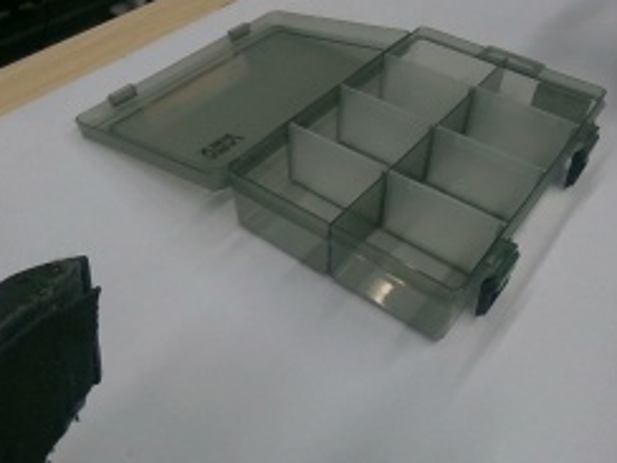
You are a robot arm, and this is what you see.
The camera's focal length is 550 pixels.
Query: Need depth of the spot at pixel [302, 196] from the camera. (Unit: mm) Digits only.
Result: 323
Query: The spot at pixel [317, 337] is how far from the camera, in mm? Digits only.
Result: 259
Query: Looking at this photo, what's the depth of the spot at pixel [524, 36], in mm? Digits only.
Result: 456
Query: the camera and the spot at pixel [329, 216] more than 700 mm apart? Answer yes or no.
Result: No.
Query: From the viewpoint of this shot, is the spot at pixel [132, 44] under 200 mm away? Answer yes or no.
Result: No.
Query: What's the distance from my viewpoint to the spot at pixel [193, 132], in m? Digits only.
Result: 0.348
